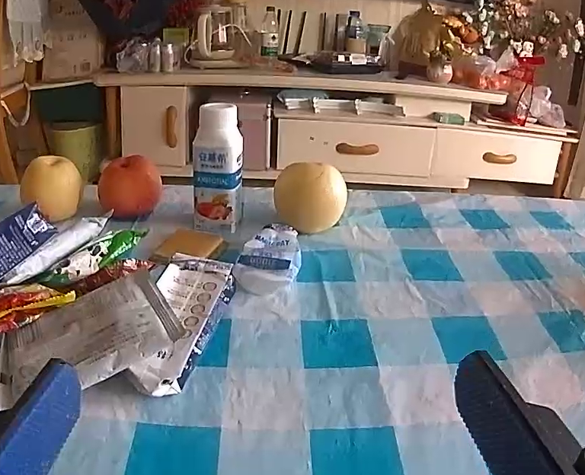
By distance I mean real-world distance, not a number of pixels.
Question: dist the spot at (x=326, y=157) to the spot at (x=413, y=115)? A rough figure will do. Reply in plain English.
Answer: Straight-line distance, the spot at (x=326, y=157) to the spot at (x=413, y=115): 13 in.

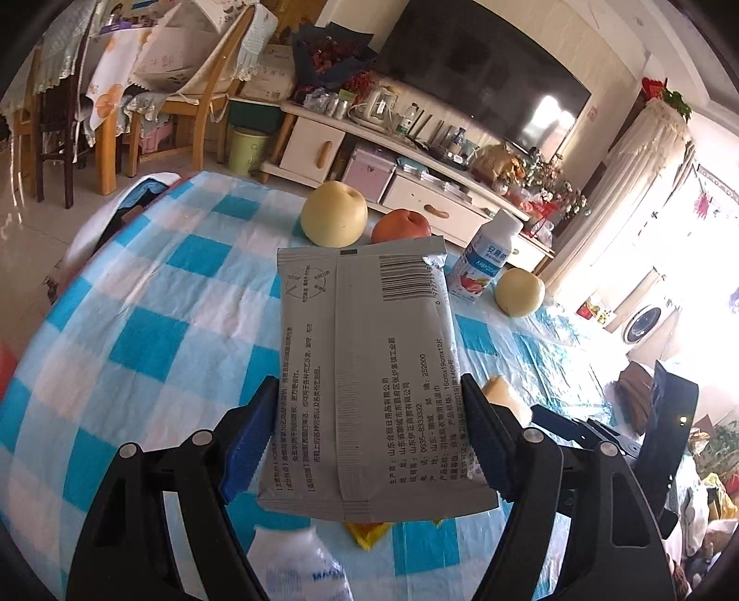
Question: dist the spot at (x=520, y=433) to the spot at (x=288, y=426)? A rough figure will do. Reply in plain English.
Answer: Straight-line distance, the spot at (x=520, y=433) to the spot at (x=288, y=426): 3 in.

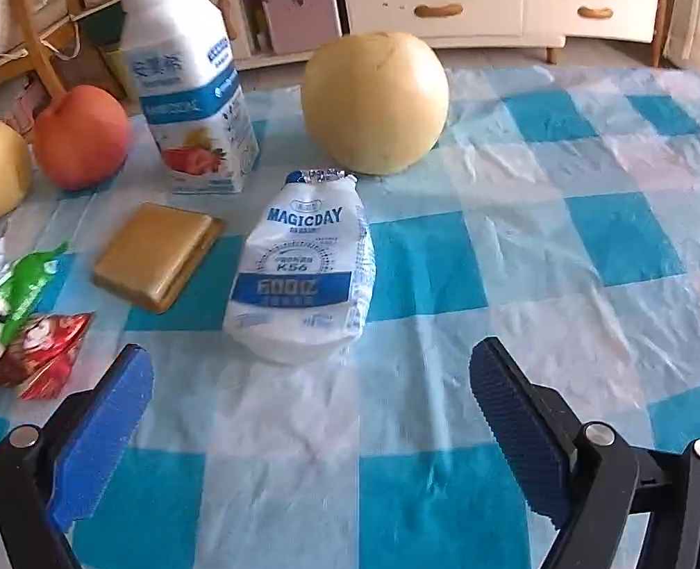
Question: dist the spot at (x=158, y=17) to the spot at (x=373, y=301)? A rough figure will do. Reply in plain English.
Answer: Straight-line distance, the spot at (x=158, y=17) to the spot at (x=373, y=301): 7 in.

